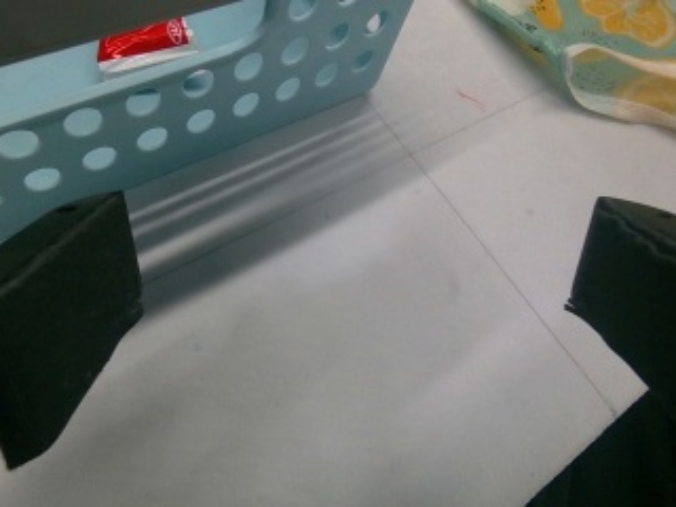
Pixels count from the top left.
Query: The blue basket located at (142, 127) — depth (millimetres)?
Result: Estimated at 121 mm.
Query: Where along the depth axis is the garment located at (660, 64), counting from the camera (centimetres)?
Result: Approximately 20 cm.
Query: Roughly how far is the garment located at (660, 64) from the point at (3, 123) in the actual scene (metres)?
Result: 0.24 m
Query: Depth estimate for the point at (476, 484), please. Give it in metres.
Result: Roughly 0.13 m.
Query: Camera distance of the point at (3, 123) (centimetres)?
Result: 9 cm, roughly.
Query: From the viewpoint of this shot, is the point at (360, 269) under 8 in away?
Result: Yes
